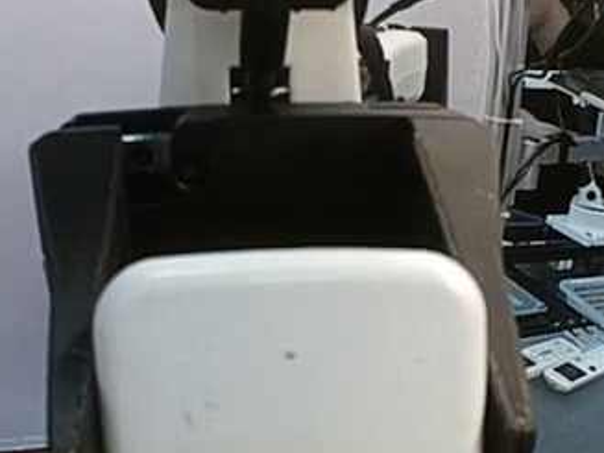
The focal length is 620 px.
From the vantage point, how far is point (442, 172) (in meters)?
0.115

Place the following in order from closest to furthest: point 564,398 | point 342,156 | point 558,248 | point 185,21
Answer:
1. point 342,156
2. point 185,21
3. point 564,398
4. point 558,248

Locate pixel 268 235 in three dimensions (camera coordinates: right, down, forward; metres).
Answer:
(-0.007, 0.002, 0.140)

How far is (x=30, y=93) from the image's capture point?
56.6 cm

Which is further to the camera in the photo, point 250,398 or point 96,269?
point 96,269

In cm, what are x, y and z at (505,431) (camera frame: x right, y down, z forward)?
(2.7, 2.7, 7.7)

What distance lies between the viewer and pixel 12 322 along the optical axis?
624 mm

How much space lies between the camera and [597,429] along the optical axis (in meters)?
0.656

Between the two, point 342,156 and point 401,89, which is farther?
point 401,89

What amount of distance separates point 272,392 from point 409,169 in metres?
0.065

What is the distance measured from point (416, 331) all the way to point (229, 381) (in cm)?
2.4

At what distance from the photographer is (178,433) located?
7.2cm

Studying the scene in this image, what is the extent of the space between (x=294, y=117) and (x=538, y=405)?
2.258 ft

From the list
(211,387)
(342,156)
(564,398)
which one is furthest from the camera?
(564,398)

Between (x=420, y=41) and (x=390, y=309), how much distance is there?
407 millimetres

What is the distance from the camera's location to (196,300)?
0.074 m

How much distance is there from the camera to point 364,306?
7.5 centimetres

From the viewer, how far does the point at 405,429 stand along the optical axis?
0.073m

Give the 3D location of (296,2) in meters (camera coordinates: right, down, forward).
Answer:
(-0.001, -0.048, 0.128)

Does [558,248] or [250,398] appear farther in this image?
[558,248]

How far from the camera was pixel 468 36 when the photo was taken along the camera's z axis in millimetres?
658

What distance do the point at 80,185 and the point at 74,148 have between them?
0.040ft

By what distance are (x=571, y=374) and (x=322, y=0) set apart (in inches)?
29.41
